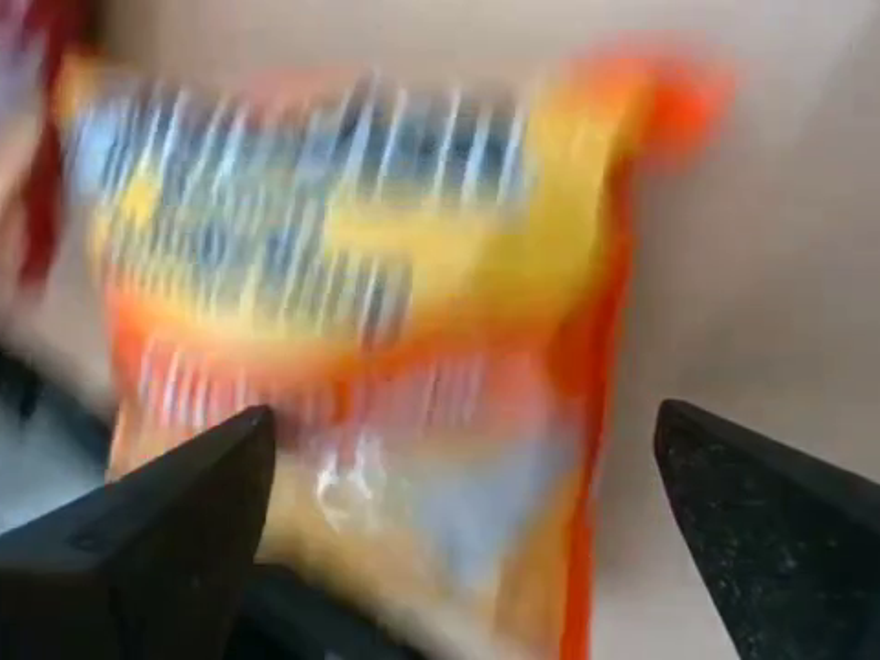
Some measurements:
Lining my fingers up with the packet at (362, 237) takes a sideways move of 0.019 m left.
